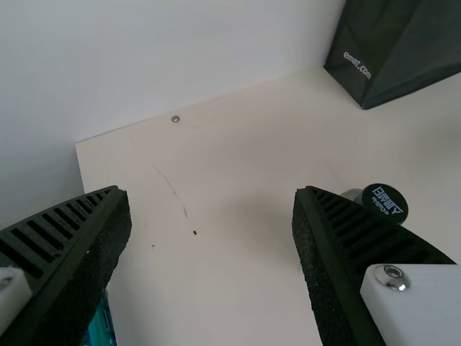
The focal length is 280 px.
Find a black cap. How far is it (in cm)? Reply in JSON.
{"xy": [379, 197], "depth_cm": 23.3}
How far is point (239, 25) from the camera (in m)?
0.42
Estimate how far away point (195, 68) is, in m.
0.45
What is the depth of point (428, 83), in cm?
52.5
